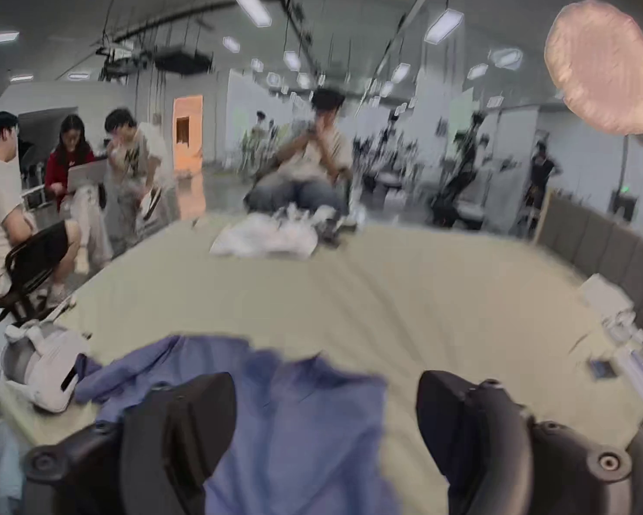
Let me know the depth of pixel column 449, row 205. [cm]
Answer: Estimated at 257.3 cm.
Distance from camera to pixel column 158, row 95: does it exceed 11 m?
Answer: Nope
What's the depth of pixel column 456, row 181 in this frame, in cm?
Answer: Maybe 259.8 cm.
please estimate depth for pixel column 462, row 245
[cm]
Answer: I'd say 99.2 cm.
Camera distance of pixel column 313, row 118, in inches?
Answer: Maybe 58.9 in.
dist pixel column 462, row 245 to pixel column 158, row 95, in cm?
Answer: 840.8 cm
